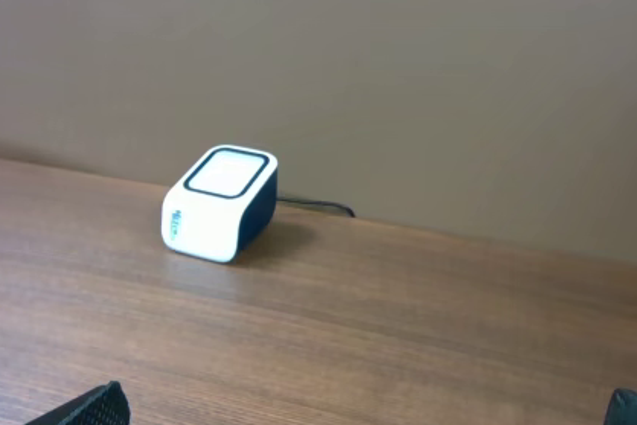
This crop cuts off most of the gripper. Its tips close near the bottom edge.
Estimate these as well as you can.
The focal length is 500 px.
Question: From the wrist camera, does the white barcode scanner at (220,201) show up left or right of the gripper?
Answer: Left for the white barcode scanner at (220,201).

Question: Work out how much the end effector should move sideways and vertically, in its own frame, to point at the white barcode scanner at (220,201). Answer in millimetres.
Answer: Move 149 millimetres to the left and 109 millimetres down.

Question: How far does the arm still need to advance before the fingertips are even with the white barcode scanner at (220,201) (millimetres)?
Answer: The white barcode scanner at (220,201): 389 millimetres.

